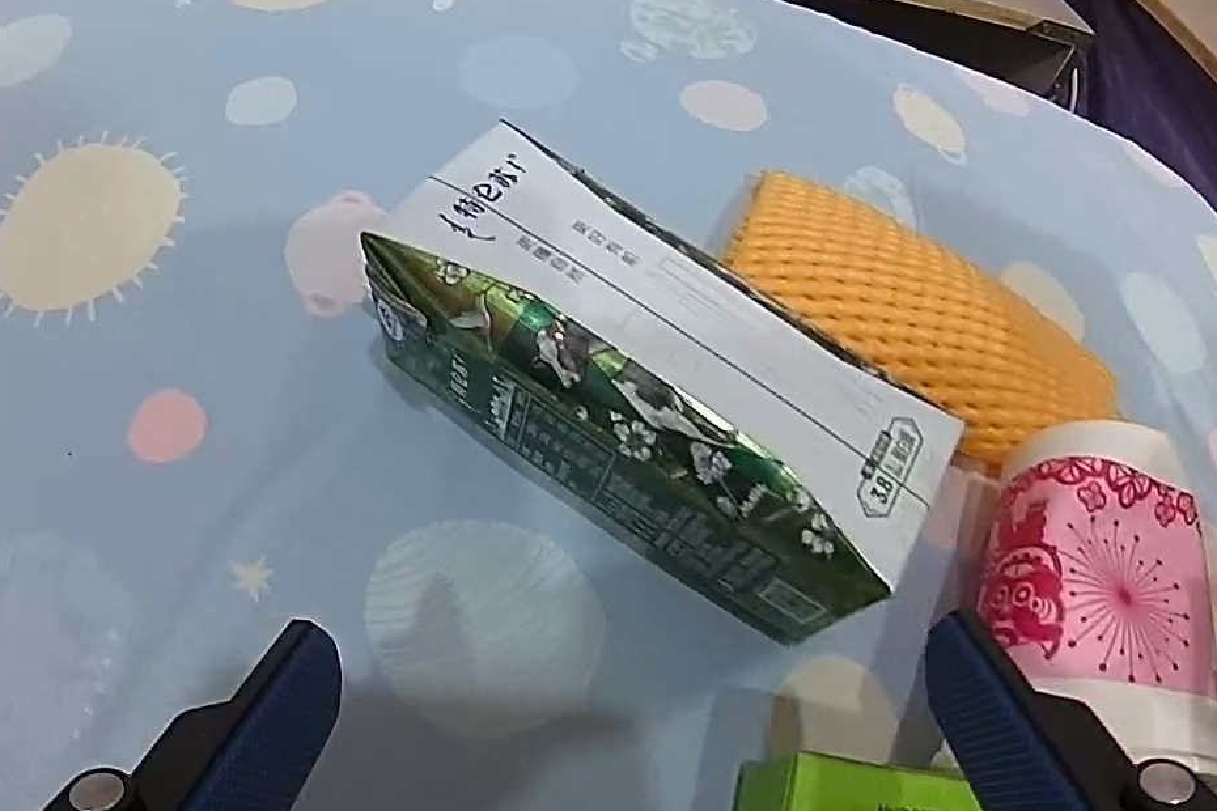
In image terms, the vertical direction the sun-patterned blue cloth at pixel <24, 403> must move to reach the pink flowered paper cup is down.
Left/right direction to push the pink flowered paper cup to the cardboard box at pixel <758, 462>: left.
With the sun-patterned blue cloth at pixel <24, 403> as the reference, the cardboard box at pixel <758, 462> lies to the right in the picture.
